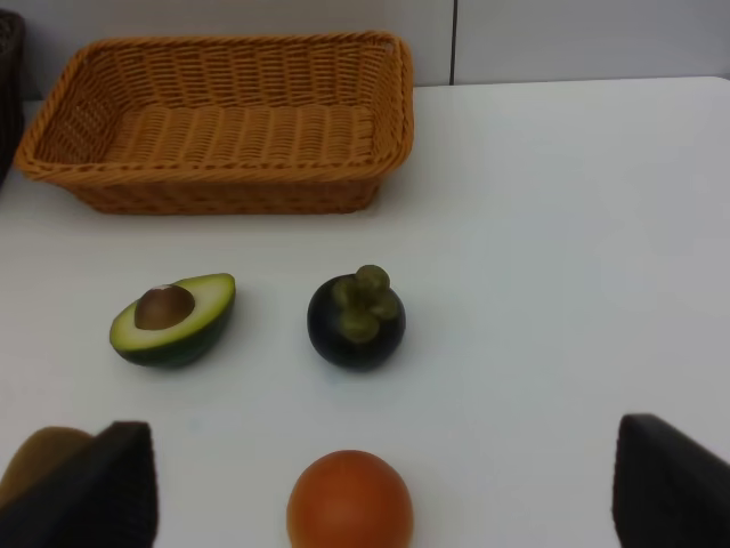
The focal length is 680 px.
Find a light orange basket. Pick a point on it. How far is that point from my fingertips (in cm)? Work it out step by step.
Where the fingertips would meet: pixel (389, 455), depth ≈ 12.0 cm
Light orange basket: pixel (257, 125), depth ≈ 65.4 cm
Forward = object depth - fingertip depth = 65.4 - 12.0 = 53.4 cm
Right of the fingertips ≈ -10.4 cm
Down from the fingertips ≈ -17.6 cm
Straight-line distance = sqrt(forward^2 + right^2 + down^2) = sqrt(53.4^2 + (-10.4)^2 + (-17.6)^2) = 57.2 cm
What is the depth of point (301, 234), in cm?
54.9
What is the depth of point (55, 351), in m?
0.482
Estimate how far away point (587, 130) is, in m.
0.622
